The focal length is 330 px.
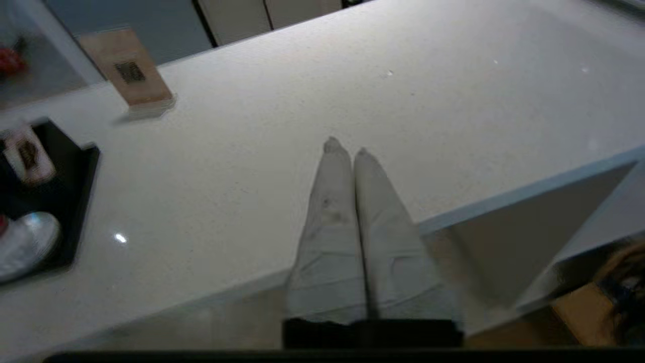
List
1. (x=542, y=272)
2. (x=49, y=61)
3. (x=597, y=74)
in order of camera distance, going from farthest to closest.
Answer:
(x=49, y=61) > (x=542, y=272) > (x=597, y=74)

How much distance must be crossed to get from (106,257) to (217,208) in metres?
0.17

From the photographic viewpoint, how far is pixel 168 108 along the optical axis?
64.3 cm

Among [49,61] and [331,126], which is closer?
[331,126]

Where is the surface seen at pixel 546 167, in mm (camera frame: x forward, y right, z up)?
(423, 289, 21)

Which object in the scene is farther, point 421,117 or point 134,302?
point 421,117

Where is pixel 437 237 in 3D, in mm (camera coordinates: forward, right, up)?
(1311, 449, -218)

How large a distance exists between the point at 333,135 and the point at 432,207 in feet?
0.64

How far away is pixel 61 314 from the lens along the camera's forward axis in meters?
0.40

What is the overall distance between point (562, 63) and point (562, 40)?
7.1 centimetres

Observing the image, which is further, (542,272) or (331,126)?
(542,272)

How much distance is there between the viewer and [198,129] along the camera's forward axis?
0.59 metres

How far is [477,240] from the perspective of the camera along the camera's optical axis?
1.12 m

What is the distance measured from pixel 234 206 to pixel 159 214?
4.65 inches

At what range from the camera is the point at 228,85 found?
2.150ft

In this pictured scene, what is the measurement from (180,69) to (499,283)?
45.19 inches

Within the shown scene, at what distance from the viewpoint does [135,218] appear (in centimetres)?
48.2

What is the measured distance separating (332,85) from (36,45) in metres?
3.68

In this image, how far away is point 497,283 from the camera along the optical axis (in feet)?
3.62

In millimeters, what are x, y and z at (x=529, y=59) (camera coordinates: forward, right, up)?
(556, 351, 214)

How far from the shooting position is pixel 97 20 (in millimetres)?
1549

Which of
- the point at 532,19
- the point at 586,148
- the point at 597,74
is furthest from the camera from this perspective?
the point at 532,19

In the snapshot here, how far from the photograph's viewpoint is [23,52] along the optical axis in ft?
9.33
